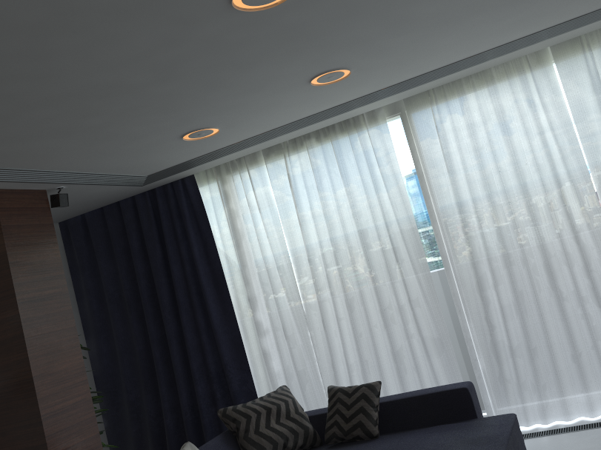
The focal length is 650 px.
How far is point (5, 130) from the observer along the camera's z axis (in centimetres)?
335

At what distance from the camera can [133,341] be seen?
6.03 metres

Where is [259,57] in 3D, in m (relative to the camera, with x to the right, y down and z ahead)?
(-0.20, -0.83, 3.21)

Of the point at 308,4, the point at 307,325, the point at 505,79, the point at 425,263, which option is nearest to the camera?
the point at 308,4

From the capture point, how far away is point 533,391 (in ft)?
15.3

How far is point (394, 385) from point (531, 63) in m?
2.65

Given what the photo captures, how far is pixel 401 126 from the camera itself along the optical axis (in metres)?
5.13

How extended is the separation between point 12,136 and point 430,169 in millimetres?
2855

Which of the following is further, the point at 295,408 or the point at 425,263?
the point at 425,263

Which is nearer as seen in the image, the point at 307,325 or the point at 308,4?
the point at 308,4

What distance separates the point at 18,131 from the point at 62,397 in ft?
6.43

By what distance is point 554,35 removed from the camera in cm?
419

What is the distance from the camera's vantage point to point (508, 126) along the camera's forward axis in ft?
15.1

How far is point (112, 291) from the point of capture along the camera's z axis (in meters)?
6.09

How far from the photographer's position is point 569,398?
4.55m

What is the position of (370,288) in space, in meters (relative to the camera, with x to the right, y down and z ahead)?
(0.56, 0.50, 5.21)

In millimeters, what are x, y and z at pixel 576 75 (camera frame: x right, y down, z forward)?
(1924, -1046, 4438)

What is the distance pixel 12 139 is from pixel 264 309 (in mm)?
2678

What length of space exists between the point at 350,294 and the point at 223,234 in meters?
1.26

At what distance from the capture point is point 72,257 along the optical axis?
20.7 ft

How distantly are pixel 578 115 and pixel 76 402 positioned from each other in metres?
3.97

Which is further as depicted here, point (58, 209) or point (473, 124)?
point (58, 209)

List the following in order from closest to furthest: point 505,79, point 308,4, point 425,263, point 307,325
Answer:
point 308,4 < point 505,79 < point 425,263 < point 307,325
